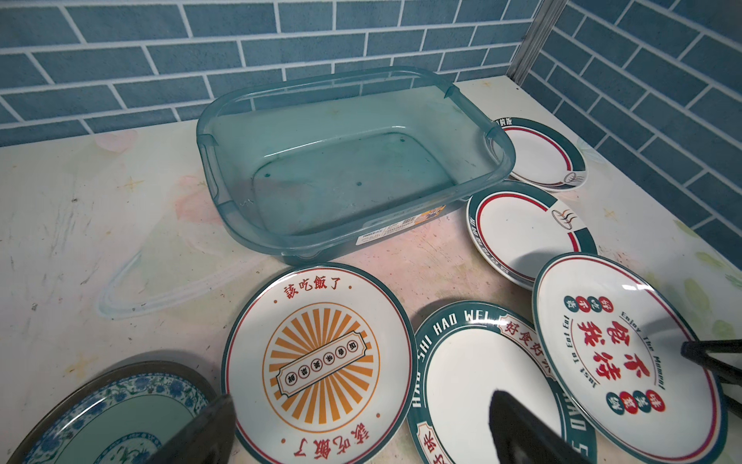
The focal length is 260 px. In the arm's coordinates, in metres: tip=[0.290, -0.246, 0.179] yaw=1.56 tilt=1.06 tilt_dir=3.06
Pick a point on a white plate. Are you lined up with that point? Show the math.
White plate: pixel (320, 361)
Where the gripper would land if lowered vertically: (337, 418)
Error right in the image ≈ -0.019 m
Error up in the image ≈ 0.045 m
Image right, in the arm's axes = (cos(yaw), sin(yaw)) = (cos(1.56), sin(1.56)) = (0.011, 1.000)
Image up, in the arm's axes = (-sin(yaw), cos(yaw)) = (-1.000, 0.011)
Move = error right × image right + error up × image up = -0.019 × (0.011, 1.000) + 0.045 × (-1.000, 0.011) = (-0.045, -0.019) m
Target = tip + move = (0.290, -0.246) + (-0.045, -0.019) = (0.245, -0.265) m
Distance to move = √((-0.045)² + (-0.019)²) = 0.049 m
Lined up (within 0.02 m)? 0.049 ≥ 0.02, so no
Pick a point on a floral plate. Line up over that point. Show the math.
Floral plate: pixel (125, 413)
Where the gripper would land if lowered vertically: (337, 418)
Error right in the image ≈ -0.184 m
Error up in the image ≈ 0.003 m
Image right, in the arm's axes = (cos(yaw), sin(yaw)) = (cos(1.56), sin(1.56)) = (0.011, 1.000)
Image up, in the arm's axes = (-sin(yaw), cos(yaw)) = (-1.000, 0.011)
Move = error right × image right + error up × image up = -0.184 × (0.011, 1.000) + 0.003 × (-1.000, 0.011) = (-0.005, -0.184) m
Target = tip + move = (0.290, -0.246) + (-0.005, -0.184) = (0.285, -0.430) m
Distance to move = √((-0.005)² + (-0.184)²) = 0.184 m
Lined up already (within 0.02 m)? 0.184 ≥ 0.02, so no
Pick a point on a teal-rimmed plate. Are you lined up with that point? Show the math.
Teal-rimmed plate: pixel (480, 353)
Where the gripper would land if lowered vertically: (337, 418)
Error right in the image ≈ 0.151 m
Error up in the image ≈ 0.057 m
Image right, in the arm's axes = (cos(yaw), sin(yaw)) = (cos(1.56), sin(1.56)) = (0.011, 1.000)
Image up, in the arm's axes = (-sin(yaw), cos(yaw)) = (-1.000, 0.011)
Move = error right × image right + error up × image up = 0.151 × (0.011, 1.000) + 0.057 × (-1.000, 0.011) = (-0.055, 0.152) m
Target = tip + move = (0.290, -0.246) + (-0.055, 0.152) = (0.235, -0.094) m
Distance to move = √((-0.055)² + 0.152²) = 0.162 m
Lined up (within 0.02 m)? 0.162 ≥ 0.02, so no
